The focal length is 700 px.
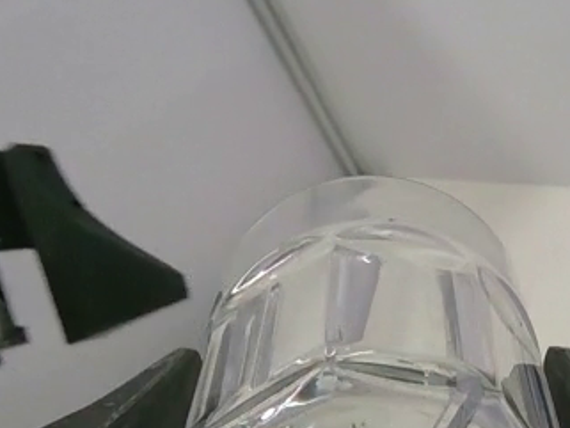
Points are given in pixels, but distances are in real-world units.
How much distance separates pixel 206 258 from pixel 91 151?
0.21 metres

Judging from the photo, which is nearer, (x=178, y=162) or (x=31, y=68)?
(x=31, y=68)

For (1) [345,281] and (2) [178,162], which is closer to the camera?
(1) [345,281]

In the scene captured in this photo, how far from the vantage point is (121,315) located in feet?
1.06

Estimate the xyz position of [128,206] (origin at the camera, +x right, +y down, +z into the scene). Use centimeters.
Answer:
(-19.9, -0.8, 94.7)

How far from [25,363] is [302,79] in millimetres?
541

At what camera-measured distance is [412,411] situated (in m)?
0.10

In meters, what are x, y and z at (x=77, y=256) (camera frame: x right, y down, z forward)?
(-0.094, 0.020, 0.336)

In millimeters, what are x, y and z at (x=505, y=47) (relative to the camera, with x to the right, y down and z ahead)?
(246, -188, 767)

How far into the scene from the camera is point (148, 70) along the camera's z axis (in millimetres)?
948

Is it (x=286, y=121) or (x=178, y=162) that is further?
(x=286, y=121)

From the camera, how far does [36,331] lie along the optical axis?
89.1 cm

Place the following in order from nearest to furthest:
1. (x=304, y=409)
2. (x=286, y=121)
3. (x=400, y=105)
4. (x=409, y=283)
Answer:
(x=304, y=409), (x=409, y=283), (x=400, y=105), (x=286, y=121)

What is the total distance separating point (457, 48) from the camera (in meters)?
0.82

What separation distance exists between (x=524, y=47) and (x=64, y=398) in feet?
2.30

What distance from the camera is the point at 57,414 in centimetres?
90.9

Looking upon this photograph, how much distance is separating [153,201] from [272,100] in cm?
23.4

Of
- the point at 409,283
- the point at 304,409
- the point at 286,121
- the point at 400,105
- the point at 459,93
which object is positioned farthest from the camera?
the point at 286,121

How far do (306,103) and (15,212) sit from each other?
0.77m

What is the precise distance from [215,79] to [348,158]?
0.820 ft

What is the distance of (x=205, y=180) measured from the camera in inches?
39.46

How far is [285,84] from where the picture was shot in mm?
1061

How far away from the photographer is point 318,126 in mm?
1098
